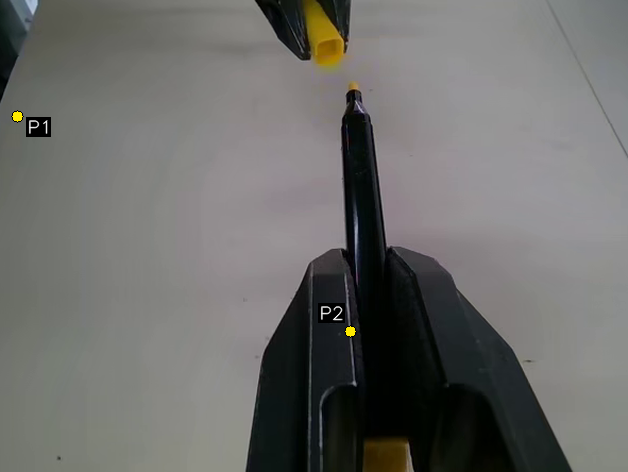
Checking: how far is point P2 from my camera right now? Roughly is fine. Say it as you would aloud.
sixty-four millimetres
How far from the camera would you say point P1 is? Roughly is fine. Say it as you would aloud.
two hundred thirty millimetres
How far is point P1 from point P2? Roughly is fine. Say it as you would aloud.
two hundred fifty-one millimetres
